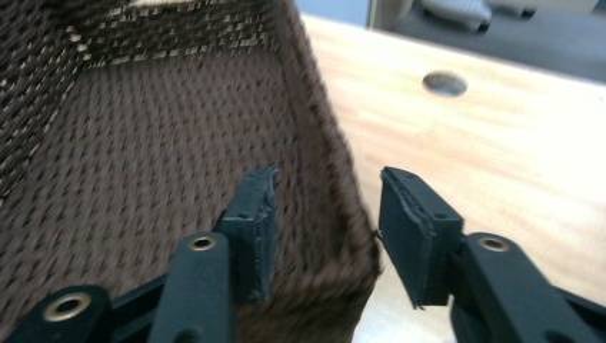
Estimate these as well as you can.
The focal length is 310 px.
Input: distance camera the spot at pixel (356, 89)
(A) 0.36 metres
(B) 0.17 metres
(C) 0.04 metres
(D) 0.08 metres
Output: A
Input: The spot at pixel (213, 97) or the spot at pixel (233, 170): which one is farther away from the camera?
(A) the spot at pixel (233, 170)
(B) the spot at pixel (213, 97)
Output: B
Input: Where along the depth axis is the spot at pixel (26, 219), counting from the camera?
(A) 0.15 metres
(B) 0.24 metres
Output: B
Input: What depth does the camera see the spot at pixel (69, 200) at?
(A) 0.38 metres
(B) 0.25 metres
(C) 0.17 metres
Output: B
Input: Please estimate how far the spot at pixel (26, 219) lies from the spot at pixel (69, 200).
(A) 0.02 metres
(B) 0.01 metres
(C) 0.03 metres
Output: C
